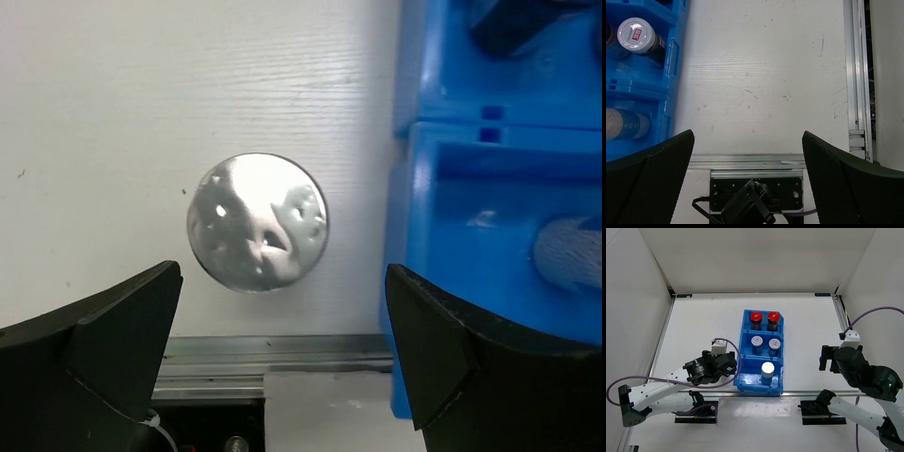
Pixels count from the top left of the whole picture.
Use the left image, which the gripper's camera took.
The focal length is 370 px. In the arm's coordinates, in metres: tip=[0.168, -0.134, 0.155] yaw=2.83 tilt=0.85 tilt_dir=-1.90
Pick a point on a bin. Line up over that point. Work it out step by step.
Bin: pixel (489, 188)
Going straight down, the gripper lands at: (280, 271)
Offset right in the image ≈ 0.159 m
Offset up in the image ≈ 0.044 m
Image right, in the arm's axes = (cos(yaw), sin(yaw)) = (cos(2.83), sin(2.83)) = (-0.952, 0.307)
Image up, in the arm's axes = (-sin(yaw), cos(yaw)) = (-0.307, -0.952)
Move = offset right × image right + offset up × image up = 0.159 × (-0.952, 0.307) + 0.044 × (-0.307, -0.952) = (-0.165, 0.007) m
Target = tip + move = (0.168, -0.134) + (-0.165, 0.007) = (0.003, -0.127) m
Length of the move = √((-0.165)² + 0.007²) = 0.165 m
Lined up before moving (within 0.02 m)? 0.165 ≥ 0.02, so no
